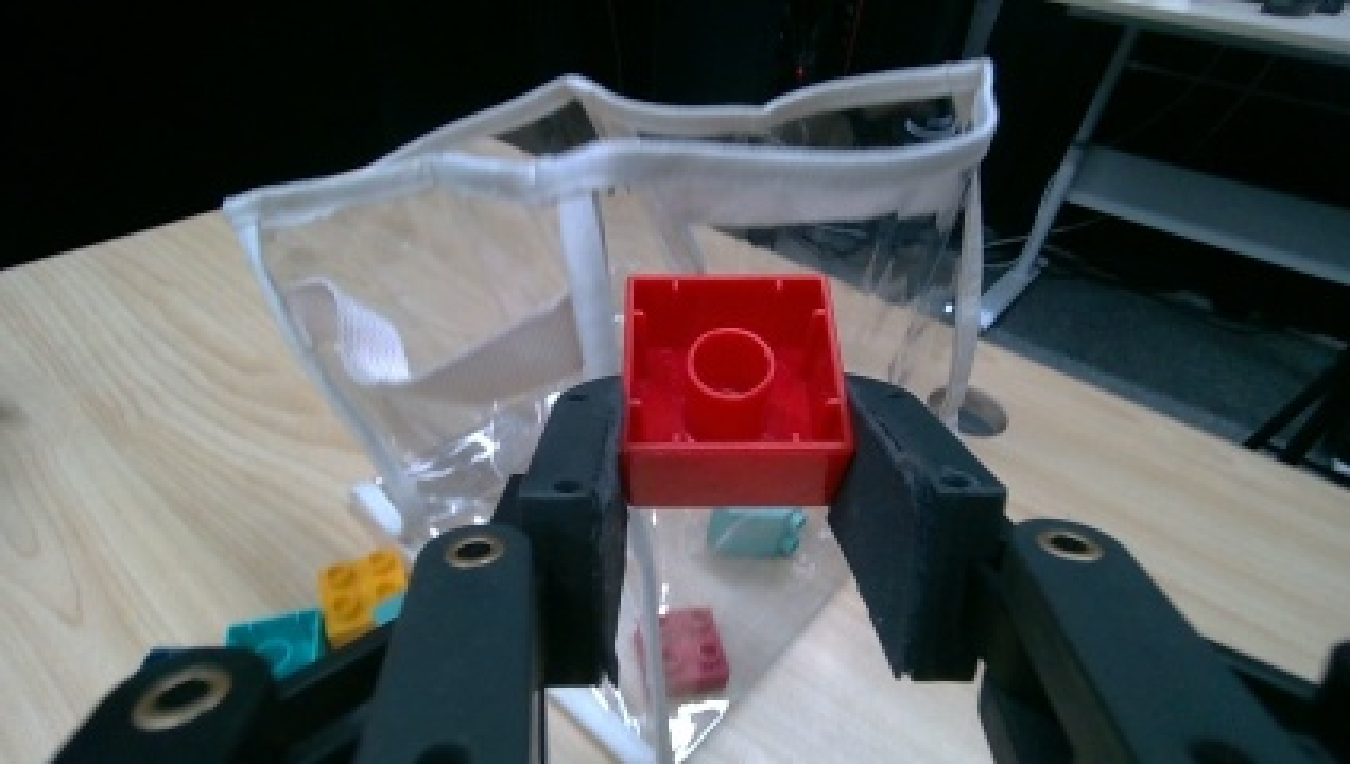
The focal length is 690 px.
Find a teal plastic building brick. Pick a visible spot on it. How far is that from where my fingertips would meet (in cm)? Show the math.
Where the fingertips would meet: at (728, 423), depth ~ 11.2 cm
Teal plastic building brick: at (756, 533), depth ~ 32.4 cm
Ahead = object depth - fingertip depth = 32.4 - 11.2 = 21.2 cm
Right of the fingertips ~ 3.0 cm
Down from the fingertips ~ 6.4 cm
Distance = sqrt(ahead**2 + right**2 + down**2) = sqrt(21.2**2 + 3.0**2 + 6.4**2) = 22.3 cm
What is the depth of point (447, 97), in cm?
153.3
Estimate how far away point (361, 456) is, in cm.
35.5
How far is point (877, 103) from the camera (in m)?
0.290
